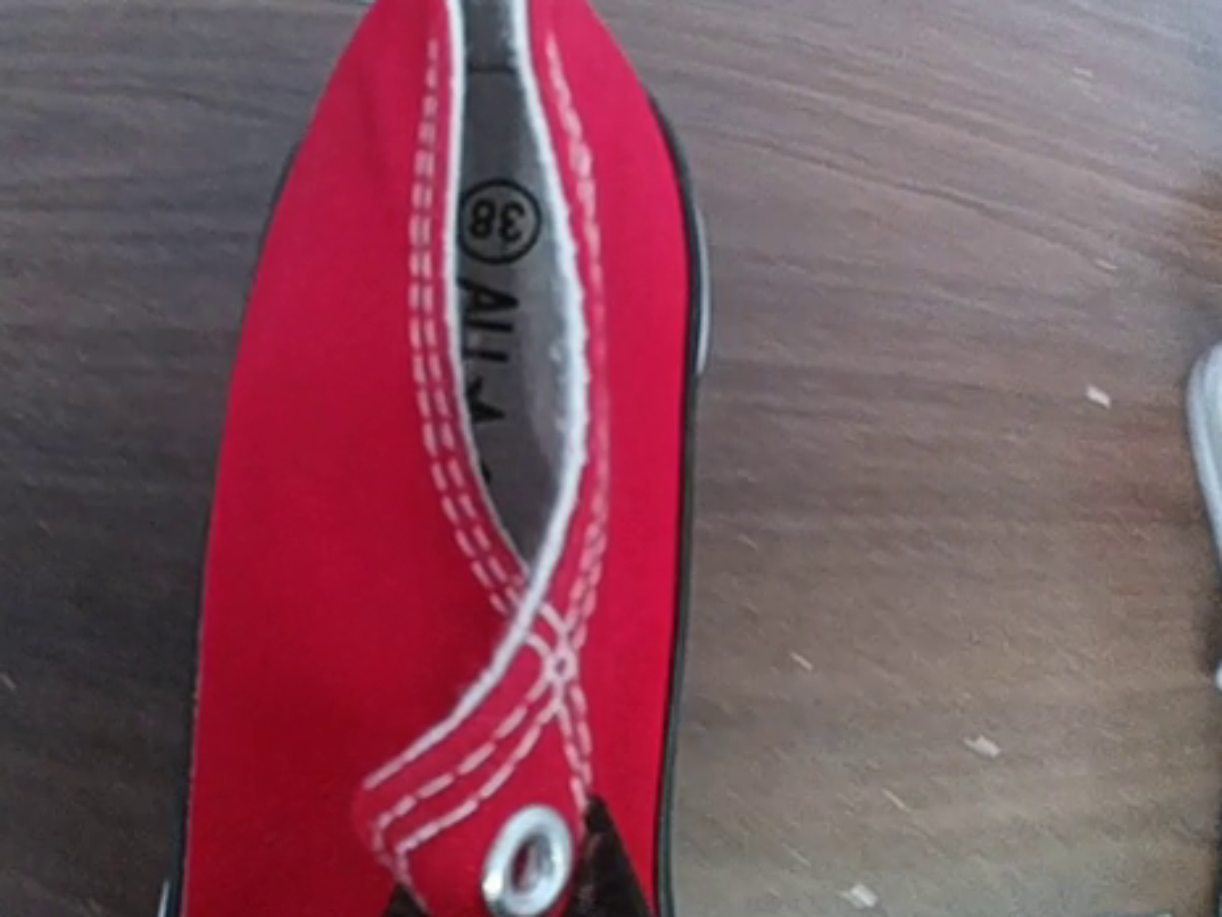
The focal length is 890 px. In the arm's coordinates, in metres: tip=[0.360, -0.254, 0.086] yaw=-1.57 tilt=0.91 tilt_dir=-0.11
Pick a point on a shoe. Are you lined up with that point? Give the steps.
Shoe: pixel (427, 791)
Spot straight below the gripper: (517, 836)
Error right in the image ≈ -0.012 m
Error up in the image ≈ 0.005 m
Image right, in the arm's axes = (cos(yaw), sin(yaw)) = (cos(-1.57), sin(-1.57)) = (0.001, -1.000)
Image up, in the arm's axes = (-sin(yaw), cos(yaw)) = (1.000, 0.001)
Move = error right × image right + error up × image up = -0.012 × (0.001, -1.000) + 0.005 × (1.000, 0.001) = (0.005, 0.012) m
Target = tip + move = (0.360, -0.254) + (0.005, 0.012) = (0.365, -0.242) m
Distance to move = √(0.005² + 0.012²) = 0.013 m
Lined up (within 0.02 m)? 0.013 < 0.02, so yes
